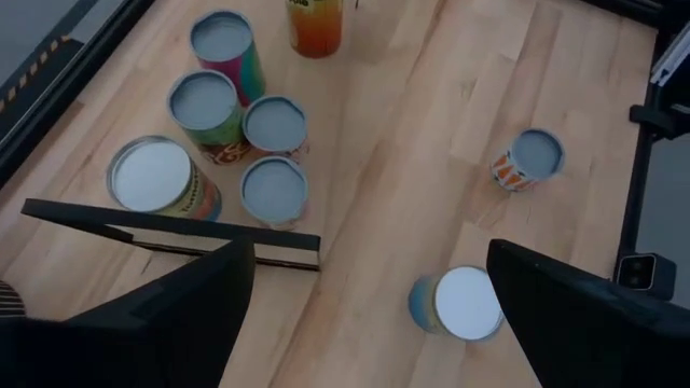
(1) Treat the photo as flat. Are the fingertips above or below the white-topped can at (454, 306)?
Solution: above
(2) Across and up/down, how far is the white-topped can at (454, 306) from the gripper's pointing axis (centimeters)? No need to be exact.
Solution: right: 9cm, then down: 14cm
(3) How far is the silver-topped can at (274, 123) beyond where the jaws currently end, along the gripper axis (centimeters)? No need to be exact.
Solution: 26cm
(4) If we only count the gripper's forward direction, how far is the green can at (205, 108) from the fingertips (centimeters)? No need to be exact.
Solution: 23cm
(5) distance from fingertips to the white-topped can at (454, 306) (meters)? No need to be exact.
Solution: 0.24m
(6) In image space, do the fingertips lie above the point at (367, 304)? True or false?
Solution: true
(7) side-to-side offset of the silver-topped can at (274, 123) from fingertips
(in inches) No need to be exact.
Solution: left: 3in
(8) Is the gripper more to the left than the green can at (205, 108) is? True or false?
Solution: false
